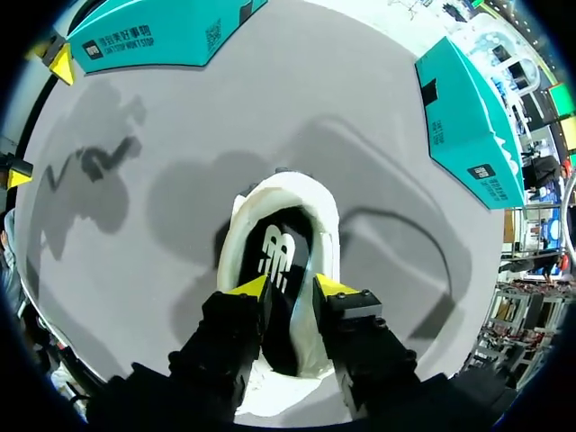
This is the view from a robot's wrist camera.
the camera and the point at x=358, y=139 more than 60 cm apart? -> no
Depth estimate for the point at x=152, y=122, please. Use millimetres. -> About 184 mm.
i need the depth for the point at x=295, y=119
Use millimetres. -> Its depth is about 222 mm.
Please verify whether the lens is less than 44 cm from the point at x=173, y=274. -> yes
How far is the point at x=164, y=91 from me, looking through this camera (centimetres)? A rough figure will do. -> It's roughly 19 cm from the lens.
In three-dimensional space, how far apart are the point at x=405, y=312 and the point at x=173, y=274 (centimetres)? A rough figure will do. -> My estimate is 34 cm.
